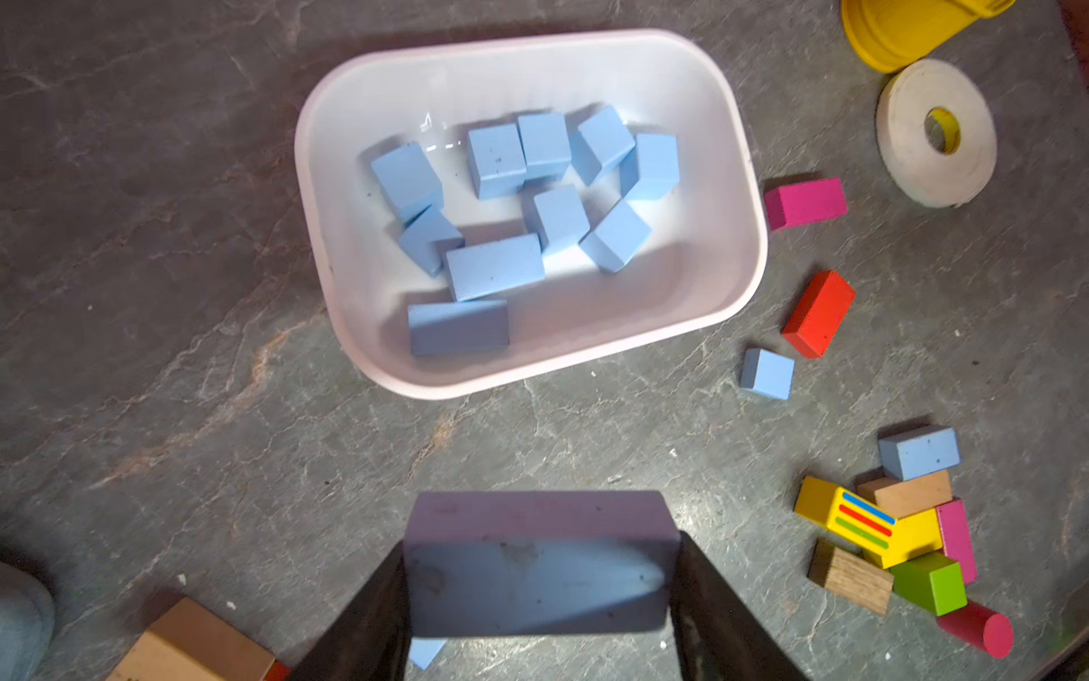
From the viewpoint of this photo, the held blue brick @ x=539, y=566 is 83 millimeters away.
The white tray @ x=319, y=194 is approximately 163 millimeters in width.
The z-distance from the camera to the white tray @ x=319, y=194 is 185 millimeters.
